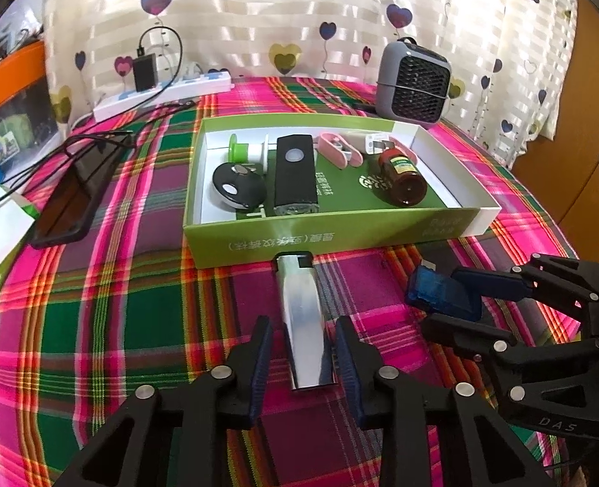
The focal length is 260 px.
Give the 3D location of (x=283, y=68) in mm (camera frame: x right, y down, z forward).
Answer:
(-35, -374, 454)

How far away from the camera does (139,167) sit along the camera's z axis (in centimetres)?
20.8

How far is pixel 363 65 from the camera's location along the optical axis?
0.481m

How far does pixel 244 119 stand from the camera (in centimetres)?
21.5

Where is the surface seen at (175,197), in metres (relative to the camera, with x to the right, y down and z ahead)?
(-0.097, -0.037, 0.183)

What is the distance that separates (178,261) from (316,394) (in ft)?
0.356

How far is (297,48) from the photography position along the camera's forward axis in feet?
1.387

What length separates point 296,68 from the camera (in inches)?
18.13

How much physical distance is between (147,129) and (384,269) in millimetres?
322

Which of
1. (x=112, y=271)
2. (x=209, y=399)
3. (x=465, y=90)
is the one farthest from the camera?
(x=465, y=90)

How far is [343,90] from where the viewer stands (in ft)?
1.444

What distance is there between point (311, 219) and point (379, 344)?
0.248 ft

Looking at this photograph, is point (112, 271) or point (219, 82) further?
point (219, 82)

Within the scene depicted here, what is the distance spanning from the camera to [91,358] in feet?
0.316

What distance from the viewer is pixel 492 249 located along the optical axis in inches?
7.29

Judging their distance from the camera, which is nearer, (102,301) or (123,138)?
(102,301)

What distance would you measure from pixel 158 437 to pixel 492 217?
0.254 metres

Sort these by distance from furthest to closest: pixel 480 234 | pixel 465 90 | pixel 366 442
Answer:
1. pixel 465 90
2. pixel 480 234
3. pixel 366 442

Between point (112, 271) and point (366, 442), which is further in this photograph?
point (112, 271)

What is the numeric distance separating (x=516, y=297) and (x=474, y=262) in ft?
0.189

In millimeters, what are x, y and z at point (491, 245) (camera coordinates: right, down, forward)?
(176, -1, 188)

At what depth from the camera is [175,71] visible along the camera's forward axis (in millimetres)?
392

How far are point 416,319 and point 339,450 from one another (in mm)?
86
